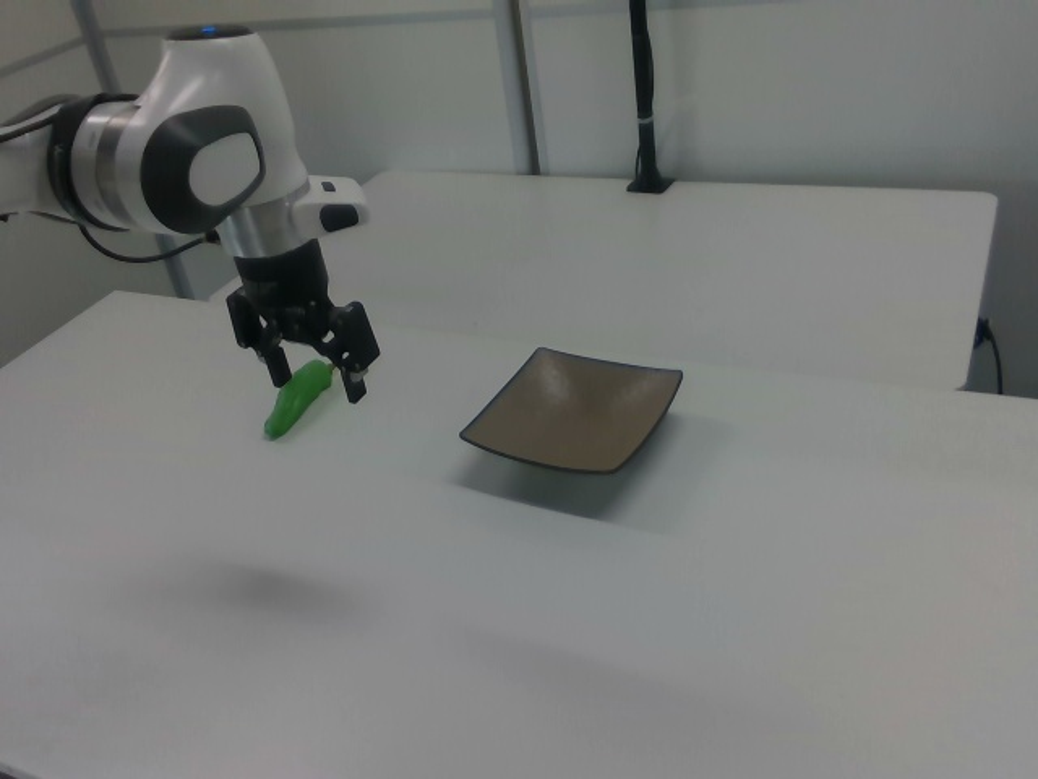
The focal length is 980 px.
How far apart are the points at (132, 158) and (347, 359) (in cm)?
27.7
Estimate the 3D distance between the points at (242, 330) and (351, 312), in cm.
13.5
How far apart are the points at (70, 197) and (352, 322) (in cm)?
25.1
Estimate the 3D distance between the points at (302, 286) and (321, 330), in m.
0.05
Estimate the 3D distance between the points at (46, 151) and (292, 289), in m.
0.22
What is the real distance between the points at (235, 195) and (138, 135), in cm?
8.0
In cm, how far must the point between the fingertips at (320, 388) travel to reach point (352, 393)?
5.1
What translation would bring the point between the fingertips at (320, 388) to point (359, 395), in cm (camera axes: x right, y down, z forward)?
4.4, 0.6, -3.4
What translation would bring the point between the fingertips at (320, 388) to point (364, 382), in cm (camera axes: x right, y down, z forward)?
4.8, -0.6, -3.3
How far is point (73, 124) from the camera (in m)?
0.74
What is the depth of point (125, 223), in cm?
74.4
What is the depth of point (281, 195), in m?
0.82
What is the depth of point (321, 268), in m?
0.89
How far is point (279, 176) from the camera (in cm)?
81.1
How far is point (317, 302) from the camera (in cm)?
88.5
